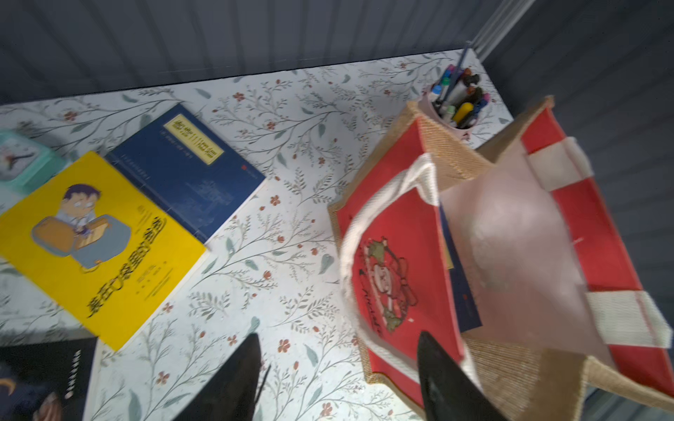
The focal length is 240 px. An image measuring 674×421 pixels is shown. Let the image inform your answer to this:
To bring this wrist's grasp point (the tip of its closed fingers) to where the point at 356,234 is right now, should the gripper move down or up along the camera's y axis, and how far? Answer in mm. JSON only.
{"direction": "up", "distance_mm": 31}

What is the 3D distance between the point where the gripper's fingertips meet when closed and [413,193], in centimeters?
12.4

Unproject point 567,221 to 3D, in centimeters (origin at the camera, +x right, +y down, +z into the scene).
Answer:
(21.3, 1.0, 21.7)

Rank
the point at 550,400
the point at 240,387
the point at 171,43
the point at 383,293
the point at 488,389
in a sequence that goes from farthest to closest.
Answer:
1. the point at 171,43
2. the point at 383,293
3. the point at 488,389
4. the point at 550,400
5. the point at 240,387

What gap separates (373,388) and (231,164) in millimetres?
376

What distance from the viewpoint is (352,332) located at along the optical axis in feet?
1.149

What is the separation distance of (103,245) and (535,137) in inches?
19.85

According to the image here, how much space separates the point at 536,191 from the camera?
0.237 m

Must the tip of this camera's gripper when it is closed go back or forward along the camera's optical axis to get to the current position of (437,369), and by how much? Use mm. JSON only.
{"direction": "back", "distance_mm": 20}

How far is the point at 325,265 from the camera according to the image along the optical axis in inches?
14.60

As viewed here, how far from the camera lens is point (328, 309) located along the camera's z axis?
0.353m

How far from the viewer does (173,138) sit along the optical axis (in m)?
0.367

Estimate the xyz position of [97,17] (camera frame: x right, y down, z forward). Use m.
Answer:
(-0.311, -0.235, 0.306)

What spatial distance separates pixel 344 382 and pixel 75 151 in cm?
49.1

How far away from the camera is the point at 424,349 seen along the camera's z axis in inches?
3.38

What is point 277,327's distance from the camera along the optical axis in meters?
0.330

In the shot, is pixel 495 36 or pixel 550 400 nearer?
pixel 550 400

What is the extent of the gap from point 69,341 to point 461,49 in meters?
0.887

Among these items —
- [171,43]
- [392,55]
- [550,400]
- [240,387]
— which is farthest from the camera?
[392,55]

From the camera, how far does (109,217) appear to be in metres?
0.312

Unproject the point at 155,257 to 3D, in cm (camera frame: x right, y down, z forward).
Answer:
(-23.6, 5.8, 30.8)

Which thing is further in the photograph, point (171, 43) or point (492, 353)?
point (171, 43)

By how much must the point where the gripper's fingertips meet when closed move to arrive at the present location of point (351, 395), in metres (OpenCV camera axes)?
(0.020, 0.189, 0.230)

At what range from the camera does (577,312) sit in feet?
0.686

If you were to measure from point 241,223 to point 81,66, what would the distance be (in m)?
0.320

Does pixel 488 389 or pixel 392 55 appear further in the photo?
pixel 392 55

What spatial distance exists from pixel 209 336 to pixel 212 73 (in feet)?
1.356
